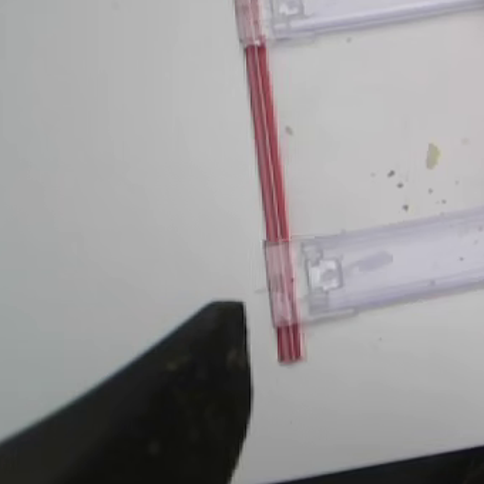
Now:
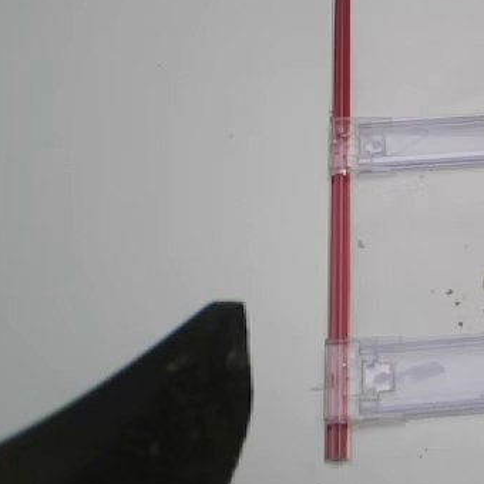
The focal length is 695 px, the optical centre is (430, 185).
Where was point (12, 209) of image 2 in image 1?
out of view
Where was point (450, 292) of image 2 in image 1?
[392, 173]
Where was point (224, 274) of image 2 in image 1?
[139, 176]
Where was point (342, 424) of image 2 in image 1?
[292, 326]
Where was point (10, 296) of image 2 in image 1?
out of view
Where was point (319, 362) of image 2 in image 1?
[260, 263]
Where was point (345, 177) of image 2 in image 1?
[260, 48]
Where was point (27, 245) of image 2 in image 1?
out of view
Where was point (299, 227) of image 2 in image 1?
[216, 113]
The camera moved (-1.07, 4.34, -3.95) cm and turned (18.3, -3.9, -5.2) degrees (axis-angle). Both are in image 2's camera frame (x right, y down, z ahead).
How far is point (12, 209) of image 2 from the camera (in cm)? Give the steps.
Match in image 1: out of view, so can't triangulate
Depth by eye ≈ 38.9 cm
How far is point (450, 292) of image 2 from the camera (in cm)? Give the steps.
Match in image 1: (392, 173)
Lens distortion: small
Without the rotation = (392, 173) rotated by (-18.3, 3.9, 5.2) degrees = (430, 400)
Shift in y = 400 − 292 = 108 px
Pixels from centre = 400 − 185 = 215 px
Depth = (focal length × move down − pixels from centre × move ahead) / shift = (695 × 4.34 − 215 × (-3.95)) / 108 = (3016.3 − (-849.25)) / 108 = 3865.55 / 108 = 35.8 cm
